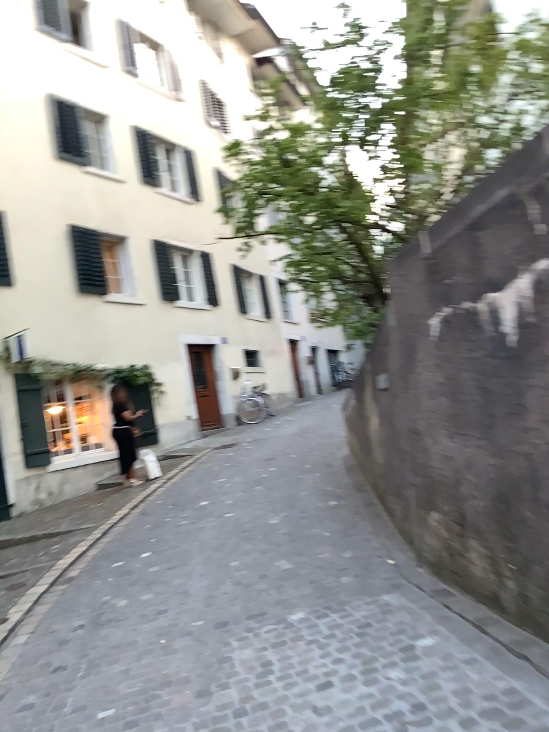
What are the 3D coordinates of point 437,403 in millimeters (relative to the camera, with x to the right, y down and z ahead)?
(1031, 283, 3820)

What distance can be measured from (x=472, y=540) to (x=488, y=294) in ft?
4.52

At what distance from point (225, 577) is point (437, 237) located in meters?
2.99

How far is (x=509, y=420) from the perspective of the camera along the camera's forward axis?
3.02 m

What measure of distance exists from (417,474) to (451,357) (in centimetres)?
102

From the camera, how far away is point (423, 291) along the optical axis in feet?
12.9

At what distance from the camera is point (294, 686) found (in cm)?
289

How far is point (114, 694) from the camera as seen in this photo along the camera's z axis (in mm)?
3152

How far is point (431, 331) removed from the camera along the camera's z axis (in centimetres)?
387

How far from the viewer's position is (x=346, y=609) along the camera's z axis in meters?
3.69

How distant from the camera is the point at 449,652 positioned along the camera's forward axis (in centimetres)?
293

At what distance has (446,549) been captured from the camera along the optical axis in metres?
3.73

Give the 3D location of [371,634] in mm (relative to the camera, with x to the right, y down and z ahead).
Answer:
(530, 1489, 3277)

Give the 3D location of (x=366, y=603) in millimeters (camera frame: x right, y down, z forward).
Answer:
(567, 1499, 3721)

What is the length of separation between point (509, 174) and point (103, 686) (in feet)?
11.1

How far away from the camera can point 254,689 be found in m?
2.94
